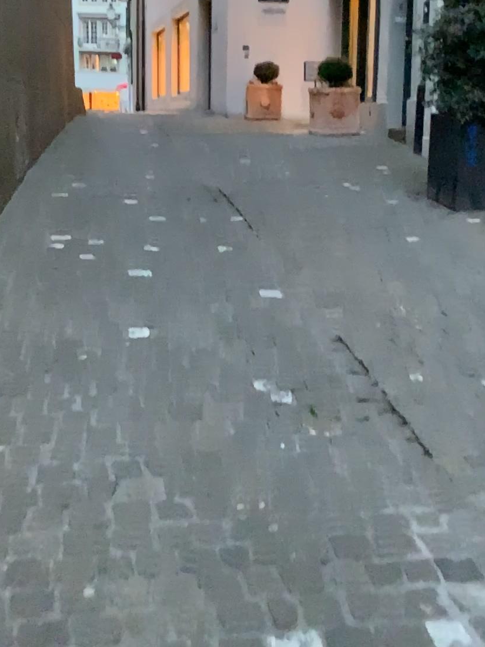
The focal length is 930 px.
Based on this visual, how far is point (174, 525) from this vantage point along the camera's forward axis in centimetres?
230

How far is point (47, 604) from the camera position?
6.49 ft

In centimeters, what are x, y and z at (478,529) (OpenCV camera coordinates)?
(59, 51, 236)

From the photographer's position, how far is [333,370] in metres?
3.37

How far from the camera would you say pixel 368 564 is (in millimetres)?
2195

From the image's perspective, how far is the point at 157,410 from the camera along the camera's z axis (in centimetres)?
294

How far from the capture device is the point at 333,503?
246cm

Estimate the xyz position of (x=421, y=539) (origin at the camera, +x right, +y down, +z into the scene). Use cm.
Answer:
(44, 52, 231)

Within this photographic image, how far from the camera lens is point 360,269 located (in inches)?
183

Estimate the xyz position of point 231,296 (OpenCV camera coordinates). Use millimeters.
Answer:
(-45, -122, 4154)

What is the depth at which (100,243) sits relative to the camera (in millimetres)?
4891

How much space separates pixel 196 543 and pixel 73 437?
635 millimetres

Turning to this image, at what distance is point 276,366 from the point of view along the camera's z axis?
133 inches
